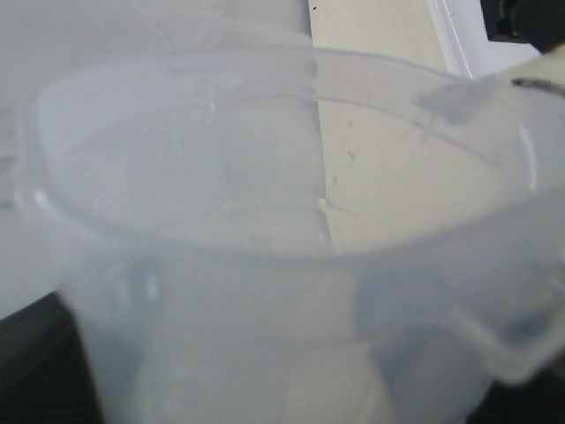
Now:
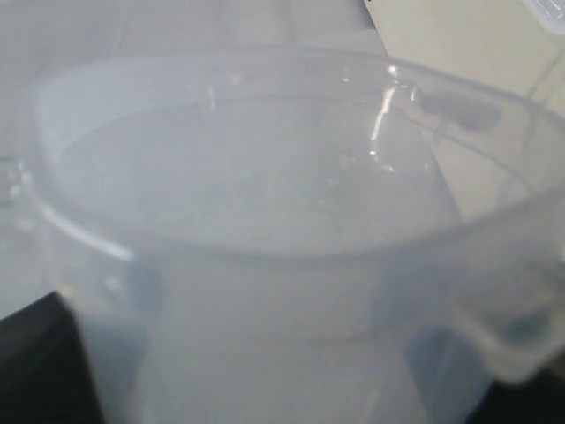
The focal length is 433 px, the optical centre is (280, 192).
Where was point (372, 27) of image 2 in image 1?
[309, 35]
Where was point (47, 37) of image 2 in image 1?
out of view
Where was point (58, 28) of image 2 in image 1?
out of view
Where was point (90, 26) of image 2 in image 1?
out of view
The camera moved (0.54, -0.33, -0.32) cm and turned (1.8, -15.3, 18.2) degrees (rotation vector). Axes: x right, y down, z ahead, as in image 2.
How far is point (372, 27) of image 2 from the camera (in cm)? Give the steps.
Same point in image 1: (309, 35)
Lens distortion: small
Corrected for the turn = (309, 35) rotated by (-1.8, 15.3, -18.2) degrees = (376, 24)
Disparity in x = 376 - 372 = 4 px, too small to triangulate
Estimated depth: about 62.2 cm
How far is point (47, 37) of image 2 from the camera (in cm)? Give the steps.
Same point in image 1: out of view, so can't triangulate
Estimated depth: about 65.5 cm
